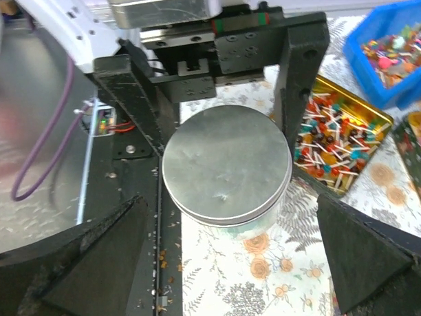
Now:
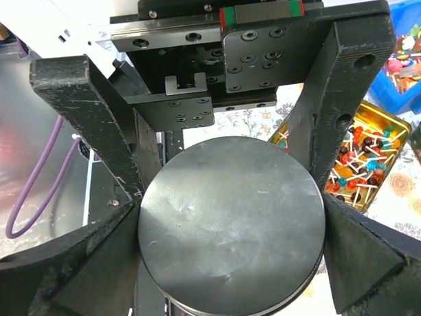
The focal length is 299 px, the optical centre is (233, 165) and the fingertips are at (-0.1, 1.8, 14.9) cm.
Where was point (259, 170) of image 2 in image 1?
[245, 128]
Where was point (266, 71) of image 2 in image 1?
[248, 59]
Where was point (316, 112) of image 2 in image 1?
[283, 87]
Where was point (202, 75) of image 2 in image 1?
[205, 60]
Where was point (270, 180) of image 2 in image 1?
[252, 134]
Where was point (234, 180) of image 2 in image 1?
[227, 135]
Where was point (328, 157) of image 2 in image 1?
[295, 120]
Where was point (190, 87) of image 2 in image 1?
[196, 69]
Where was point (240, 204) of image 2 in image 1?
[232, 151]
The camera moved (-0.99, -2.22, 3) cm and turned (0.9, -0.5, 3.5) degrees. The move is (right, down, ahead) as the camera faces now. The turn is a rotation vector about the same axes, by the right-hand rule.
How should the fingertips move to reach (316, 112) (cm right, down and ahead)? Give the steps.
In image 1: (283, 87)
Lens distortion: small
Corrected for the turn = (283, 87) rotated by (-0.9, 0.5, -3.5) degrees = (281, 89)
Disparity in x = 281 - 316 = -35 px
Pixels from centre = 281 - 233 = 48 px
Depth = (focal length * move right - pixels from centre * move ahead) / disparity = (299 * (-0.99) - 48 * 3) / (-35) = (-296.01 - 144) / (-35) = -440.01 / (-35) = 12.6 cm
Right of the camera = (x - centre x) * depth / focal length = (316 - 233) * 12.6 / 299 = 3.5 cm
Down from the camera = (y - centre y) * depth / focal length = (112 - 165) * 12.6 / 299 = -2.2 cm
Offset = (right, down, depth) - fingertips = (3.5, -2.2, 12.6) - (-0.1, 1.8, 14.9) = (3.6, -4.0, -2.3) cm
Between the fingers? no
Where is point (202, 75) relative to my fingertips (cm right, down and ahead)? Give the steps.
In image 1: (205, 60)
Lens distortion: small
Corrected for the turn = (205, 60) rotated by (-0.9, 0.5, -3.5) degrees = (202, 67)
Disparity in y = 67 - 75 = -8 px, too small to triangulate
Depth ≈ 15.3 cm
Right of the camera = (x - centre x) * depth / focal length = (202 - 233) * 15.3 / 299 = -1.6 cm
Down from the camera = (y - centre y) * depth / focal length = (75 - 165) * 15.3 / 299 = -4.6 cm
Offset = (right, down, depth) - fingertips = (-1.6, -4.6, 15.3) - (-0.1, 1.8, 14.9) = (-1.5, -6.4, 0.4) cm
Between the fingers? no
